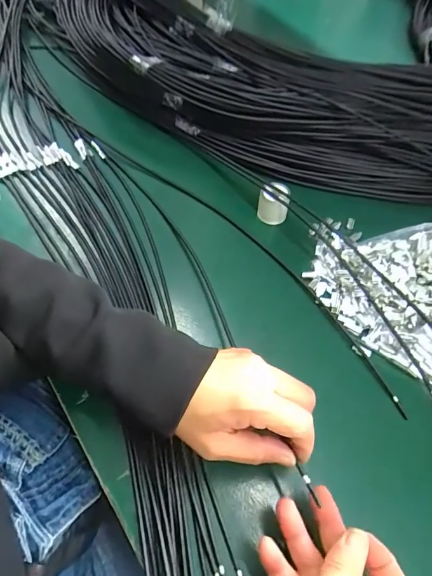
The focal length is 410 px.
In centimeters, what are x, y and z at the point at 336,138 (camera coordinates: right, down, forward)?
(14.9, -18.6, 50.3)

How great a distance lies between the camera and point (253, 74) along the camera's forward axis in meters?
0.517

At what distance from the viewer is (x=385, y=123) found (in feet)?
1.613

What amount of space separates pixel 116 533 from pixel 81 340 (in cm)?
25.1

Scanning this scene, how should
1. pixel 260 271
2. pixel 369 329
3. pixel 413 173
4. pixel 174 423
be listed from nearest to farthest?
pixel 174 423 < pixel 369 329 < pixel 260 271 < pixel 413 173

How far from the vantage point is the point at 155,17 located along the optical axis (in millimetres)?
559

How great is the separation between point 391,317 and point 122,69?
0.437 meters

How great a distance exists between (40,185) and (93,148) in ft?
0.269

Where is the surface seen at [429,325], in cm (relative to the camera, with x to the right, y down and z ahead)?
(19.8, 3.4, 37.6)

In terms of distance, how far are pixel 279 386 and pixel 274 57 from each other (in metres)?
0.440

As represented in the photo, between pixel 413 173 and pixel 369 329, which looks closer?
pixel 369 329

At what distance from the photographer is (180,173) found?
53.4cm

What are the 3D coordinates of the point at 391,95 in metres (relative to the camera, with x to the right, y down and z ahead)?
(0.210, -0.230, 0.484)

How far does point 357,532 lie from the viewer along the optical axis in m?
0.253

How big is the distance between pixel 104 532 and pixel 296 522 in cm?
23.1

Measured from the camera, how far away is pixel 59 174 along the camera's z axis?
0.497m

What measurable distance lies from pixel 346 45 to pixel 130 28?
20.88 inches

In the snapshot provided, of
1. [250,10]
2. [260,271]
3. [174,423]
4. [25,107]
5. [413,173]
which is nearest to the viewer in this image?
[174,423]

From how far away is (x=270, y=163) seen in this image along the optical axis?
50.2 centimetres

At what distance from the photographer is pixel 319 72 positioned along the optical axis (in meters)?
0.501

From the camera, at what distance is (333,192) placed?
505 mm

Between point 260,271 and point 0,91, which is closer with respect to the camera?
point 260,271

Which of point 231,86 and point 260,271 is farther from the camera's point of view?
point 231,86
